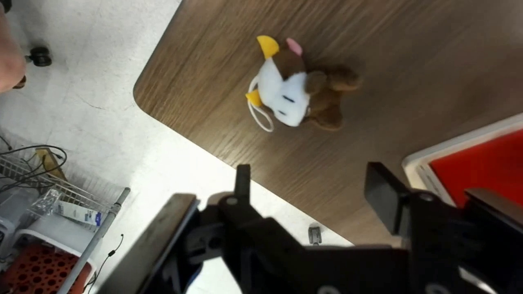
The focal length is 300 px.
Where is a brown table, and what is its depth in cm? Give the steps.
Pixel: (212, 61)
Edge pixels: (160, 121), (494, 121)
Apparent size = 494 − 160 = 334 px
True size ≈ 24.9 cm
Depth = focal length × true size ÷ apparent size = 300 × 24.9 ÷ 334 = 22.4 cm
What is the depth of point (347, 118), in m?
0.22
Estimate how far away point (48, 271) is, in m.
1.09
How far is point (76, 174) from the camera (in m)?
1.25
